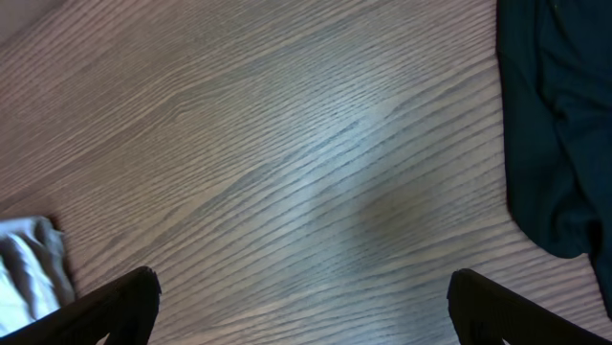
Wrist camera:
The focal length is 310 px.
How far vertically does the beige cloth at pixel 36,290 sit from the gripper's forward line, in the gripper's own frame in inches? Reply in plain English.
In the end effector frame, the vertical misalignment between the approach axis and the beige cloth at pixel 36,290 is 7.1 inches down.
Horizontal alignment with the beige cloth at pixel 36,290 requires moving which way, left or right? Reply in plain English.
Relative to the gripper, the beige cloth at pixel 36,290 is on the left.
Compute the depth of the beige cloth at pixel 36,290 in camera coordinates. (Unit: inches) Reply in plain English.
In this image, the depth of the beige cloth at pixel 36,290 is roughly 12.9 inches.
